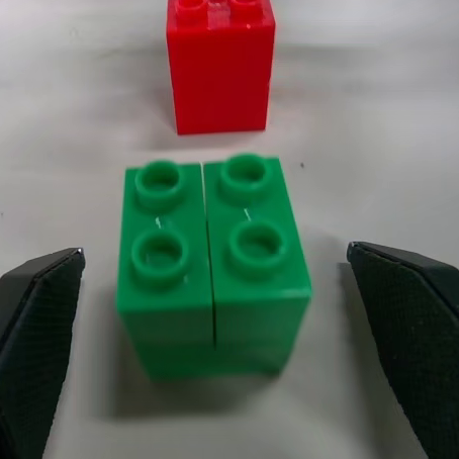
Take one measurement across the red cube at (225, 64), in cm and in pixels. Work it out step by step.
Real size: about 2.9 cm
Edge pixels: (170, 64), (271, 64)
Size in pixels = 271 - 170 = 101 px
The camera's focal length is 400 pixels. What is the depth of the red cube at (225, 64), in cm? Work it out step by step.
Distance from the camera = focal length * real size / size in pixels = 400 * 2.9 / 101 = 11.5 cm
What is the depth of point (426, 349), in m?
0.067
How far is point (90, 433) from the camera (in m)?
0.079
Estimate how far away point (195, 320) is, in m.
0.068
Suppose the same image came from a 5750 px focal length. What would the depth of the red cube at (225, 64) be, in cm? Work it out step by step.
Distance from the camera = focal length * real size / size in pixels = 5750 * 2.9 / 101 = 165.1 cm
